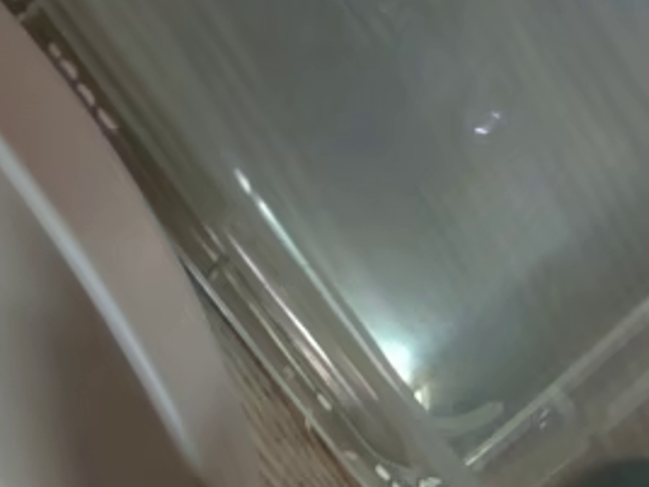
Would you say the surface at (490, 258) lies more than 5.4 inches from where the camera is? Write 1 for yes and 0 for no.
1

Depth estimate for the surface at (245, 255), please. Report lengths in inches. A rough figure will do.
9 inches.

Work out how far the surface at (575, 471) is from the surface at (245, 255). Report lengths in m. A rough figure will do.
0.14 metres.

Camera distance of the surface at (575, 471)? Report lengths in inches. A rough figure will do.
11 inches.

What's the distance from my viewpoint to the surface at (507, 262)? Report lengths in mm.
260 millimetres.

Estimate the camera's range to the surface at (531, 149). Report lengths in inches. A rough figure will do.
10 inches.

